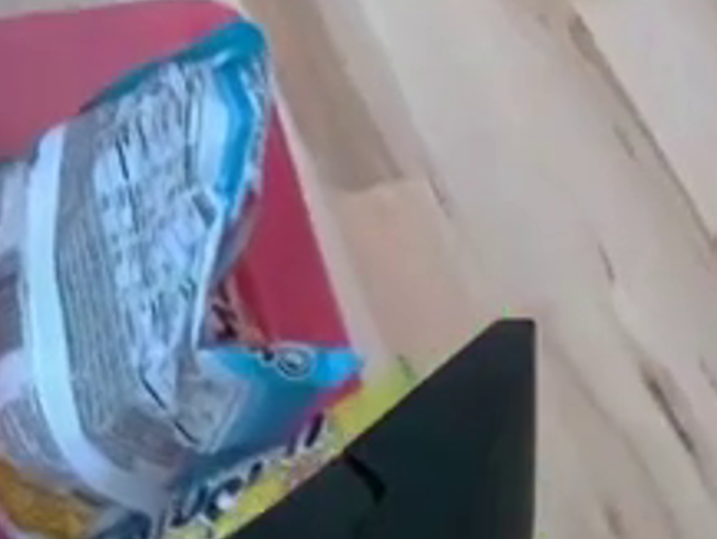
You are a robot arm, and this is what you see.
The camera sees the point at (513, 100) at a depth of 41cm.
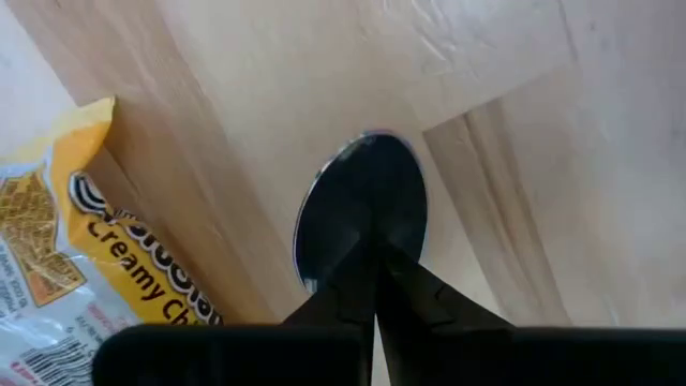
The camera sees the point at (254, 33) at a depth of 9cm.
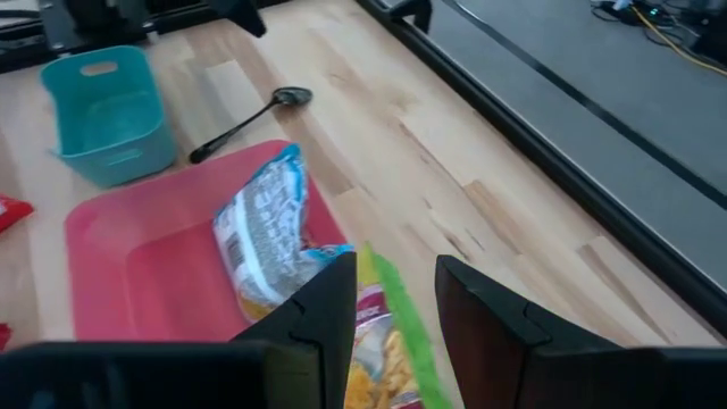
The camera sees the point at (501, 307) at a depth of 7cm.
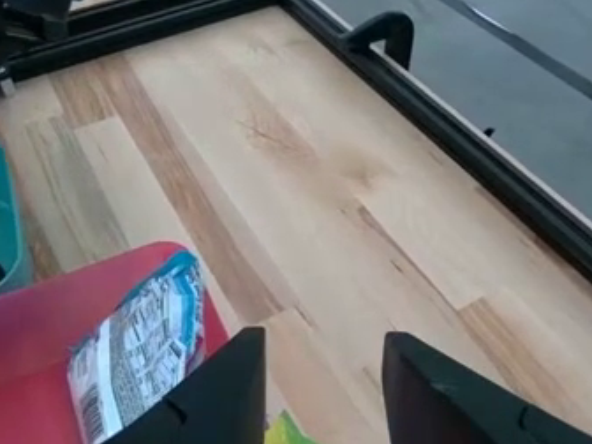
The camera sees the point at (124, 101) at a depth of 55cm.
